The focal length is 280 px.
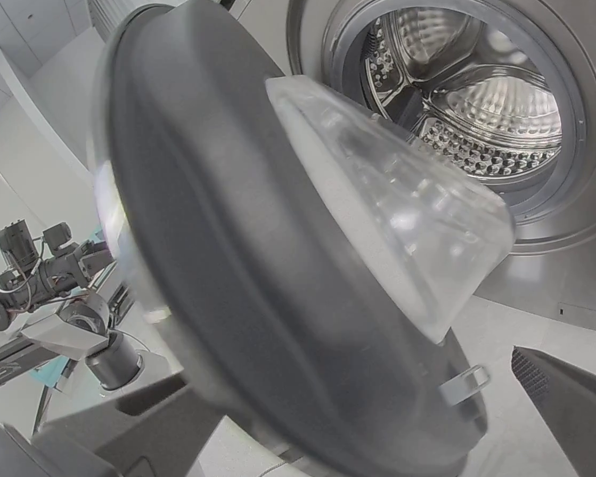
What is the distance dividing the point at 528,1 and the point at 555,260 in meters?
0.333

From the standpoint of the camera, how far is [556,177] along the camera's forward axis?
19.3 centimetres

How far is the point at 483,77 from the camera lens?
404 mm

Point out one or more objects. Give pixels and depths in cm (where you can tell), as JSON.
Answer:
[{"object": "drum", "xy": [470, 88], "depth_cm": 44.5}, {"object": "open door", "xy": [270, 261]}]

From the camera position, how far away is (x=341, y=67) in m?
0.303

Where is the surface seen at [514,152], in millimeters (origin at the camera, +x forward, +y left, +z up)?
(382, -382, 154)

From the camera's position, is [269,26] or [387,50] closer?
[269,26]

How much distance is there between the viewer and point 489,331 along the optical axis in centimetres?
49.2

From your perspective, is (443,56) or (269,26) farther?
(443,56)

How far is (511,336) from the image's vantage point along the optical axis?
45.0cm

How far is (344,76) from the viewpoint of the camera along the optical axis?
32.1 centimetres

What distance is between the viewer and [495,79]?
0.390m

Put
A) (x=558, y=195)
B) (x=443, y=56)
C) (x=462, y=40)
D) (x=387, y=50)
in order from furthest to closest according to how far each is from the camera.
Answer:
1. (x=387, y=50)
2. (x=443, y=56)
3. (x=462, y=40)
4. (x=558, y=195)

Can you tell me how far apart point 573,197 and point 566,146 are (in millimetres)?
70

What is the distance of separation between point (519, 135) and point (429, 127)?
19.6 cm

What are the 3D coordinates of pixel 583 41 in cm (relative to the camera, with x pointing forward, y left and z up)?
(9.6, -19.0, 13.9)

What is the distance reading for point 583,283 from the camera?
0.262 meters

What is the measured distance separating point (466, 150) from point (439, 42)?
0.755ft
